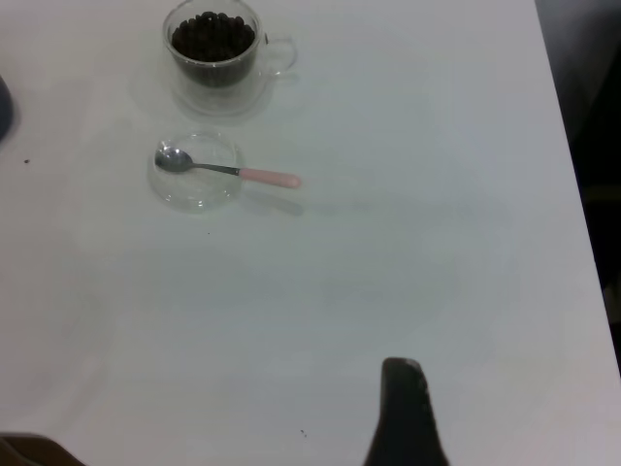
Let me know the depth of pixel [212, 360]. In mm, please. 465 millimeters
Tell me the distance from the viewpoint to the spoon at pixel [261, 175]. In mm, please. 527 millimeters
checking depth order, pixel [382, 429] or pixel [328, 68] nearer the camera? Pixel [382, 429]
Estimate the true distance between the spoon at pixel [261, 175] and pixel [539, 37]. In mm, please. 354 millimeters
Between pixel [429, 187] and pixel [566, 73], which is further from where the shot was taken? Pixel [566, 73]
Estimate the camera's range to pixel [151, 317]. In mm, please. 479 millimeters
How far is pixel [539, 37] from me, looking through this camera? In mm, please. 645 millimeters
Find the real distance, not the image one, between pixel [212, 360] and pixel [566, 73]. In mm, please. 826 millimeters
